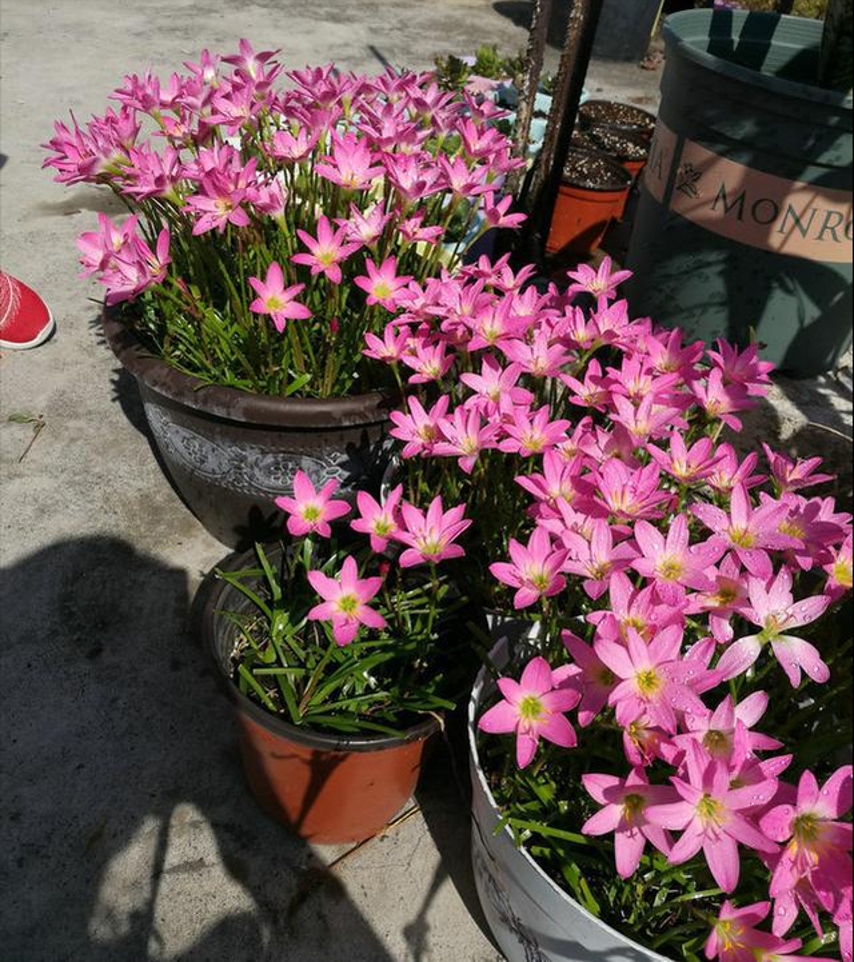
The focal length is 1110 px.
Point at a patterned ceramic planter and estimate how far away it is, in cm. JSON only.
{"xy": [519, 875], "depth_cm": 64.6}
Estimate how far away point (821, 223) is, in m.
1.013
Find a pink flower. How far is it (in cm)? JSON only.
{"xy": [713, 817], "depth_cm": 53.7}
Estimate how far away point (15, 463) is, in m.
1.106
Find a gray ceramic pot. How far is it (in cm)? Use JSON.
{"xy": [250, 440], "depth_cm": 88.0}
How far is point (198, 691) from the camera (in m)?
0.907
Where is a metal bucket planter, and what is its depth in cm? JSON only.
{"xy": [749, 192], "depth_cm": 102.1}
